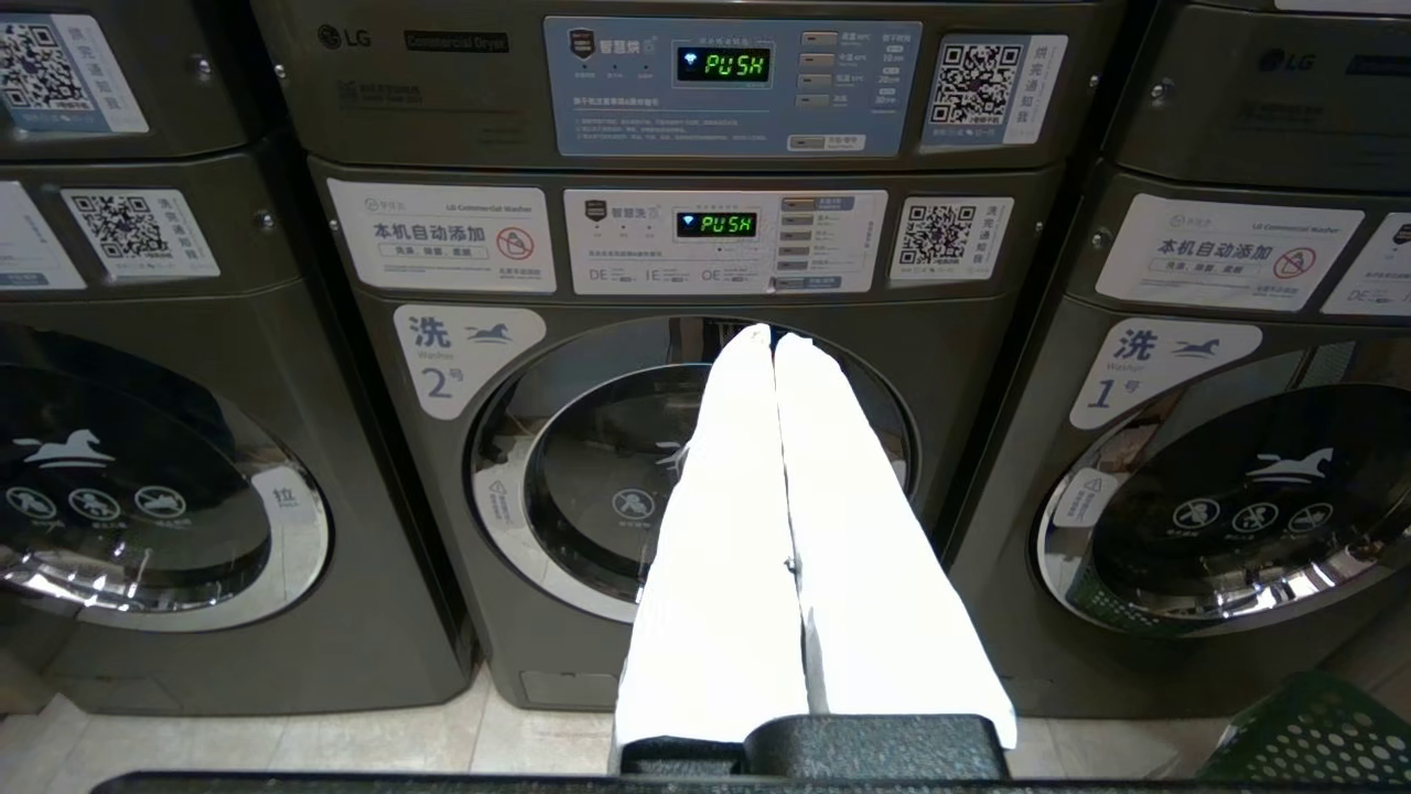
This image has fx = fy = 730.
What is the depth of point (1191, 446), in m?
0.821
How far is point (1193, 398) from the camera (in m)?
0.770
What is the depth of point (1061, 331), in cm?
74.7
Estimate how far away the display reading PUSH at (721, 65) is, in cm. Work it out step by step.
Real size ≈ 7.0 cm
Edge pixels: (677, 65), (769, 65)
Size in pixels = 769 − 677 = 92 px
Distance = focal length × real size ÷ size in pixels = 730 × 7.0 ÷ 92 = 55.5 cm
